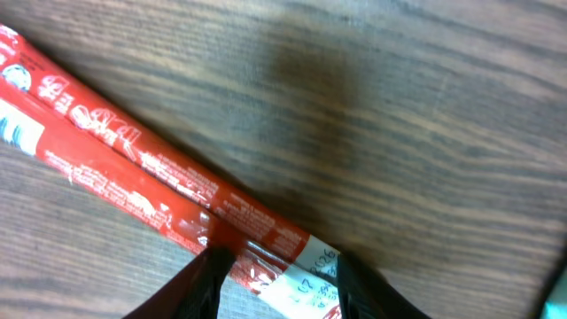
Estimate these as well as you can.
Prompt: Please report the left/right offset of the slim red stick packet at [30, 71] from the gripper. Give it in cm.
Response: left: 7.7

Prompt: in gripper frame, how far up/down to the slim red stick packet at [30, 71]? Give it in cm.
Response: up: 5.9

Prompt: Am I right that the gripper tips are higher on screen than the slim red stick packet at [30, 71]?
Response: no

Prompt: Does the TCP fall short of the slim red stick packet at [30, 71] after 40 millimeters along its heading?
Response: no

